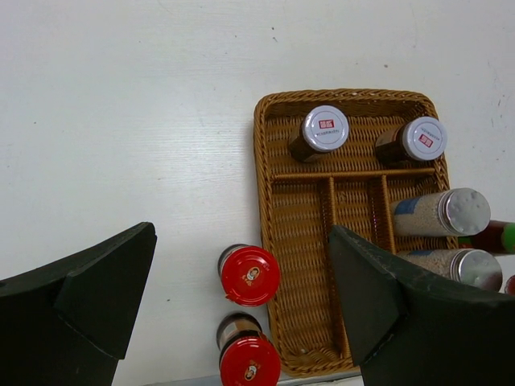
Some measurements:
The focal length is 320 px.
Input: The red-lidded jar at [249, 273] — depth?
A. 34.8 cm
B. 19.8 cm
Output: A
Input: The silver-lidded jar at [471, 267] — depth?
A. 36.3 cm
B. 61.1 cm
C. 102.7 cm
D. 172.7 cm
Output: A
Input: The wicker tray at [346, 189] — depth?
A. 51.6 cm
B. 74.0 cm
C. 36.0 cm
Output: A
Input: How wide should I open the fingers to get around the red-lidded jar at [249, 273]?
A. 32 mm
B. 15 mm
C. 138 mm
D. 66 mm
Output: D
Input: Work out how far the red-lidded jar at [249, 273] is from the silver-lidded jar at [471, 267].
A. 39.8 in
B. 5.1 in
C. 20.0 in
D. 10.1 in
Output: D
